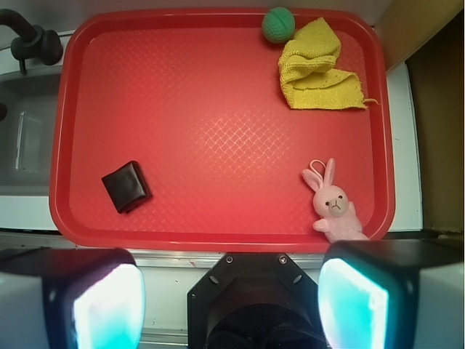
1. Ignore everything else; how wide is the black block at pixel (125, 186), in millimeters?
I'd put it at 46 mm.
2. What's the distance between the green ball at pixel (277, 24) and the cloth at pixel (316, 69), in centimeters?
7.0 cm or so.
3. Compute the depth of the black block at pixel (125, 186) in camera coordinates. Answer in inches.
About 11.0 in from the camera.
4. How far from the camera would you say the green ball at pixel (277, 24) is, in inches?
About 10.8 in from the camera.
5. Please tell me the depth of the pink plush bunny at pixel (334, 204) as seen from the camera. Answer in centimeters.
Looks like 26.7 cm.
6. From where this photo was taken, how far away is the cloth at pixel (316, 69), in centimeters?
Its depth is about 27.8 cm.
